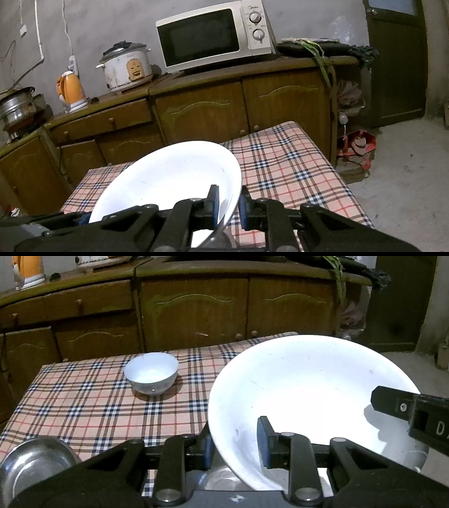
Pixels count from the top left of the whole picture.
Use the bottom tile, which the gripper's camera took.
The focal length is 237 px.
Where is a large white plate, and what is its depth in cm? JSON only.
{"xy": [307, 405], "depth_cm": 19.6}
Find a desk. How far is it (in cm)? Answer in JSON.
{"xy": [91, 405], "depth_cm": 48.6}
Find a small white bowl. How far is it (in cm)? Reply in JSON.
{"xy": [151, 373], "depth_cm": 56.2}
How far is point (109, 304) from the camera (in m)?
0.709
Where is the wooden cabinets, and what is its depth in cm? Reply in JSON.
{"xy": [196, 313], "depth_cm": 80.6}
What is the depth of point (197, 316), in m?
0.814
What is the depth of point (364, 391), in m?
0.183
